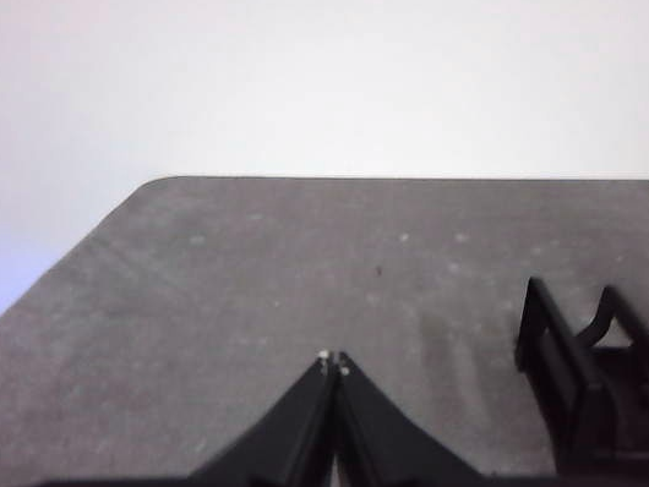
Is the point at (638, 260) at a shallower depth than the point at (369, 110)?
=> yes
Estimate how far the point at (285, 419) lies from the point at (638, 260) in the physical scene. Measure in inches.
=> 23.4
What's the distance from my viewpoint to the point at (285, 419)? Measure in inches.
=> 3.8
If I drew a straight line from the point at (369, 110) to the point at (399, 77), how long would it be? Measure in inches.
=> 2.3
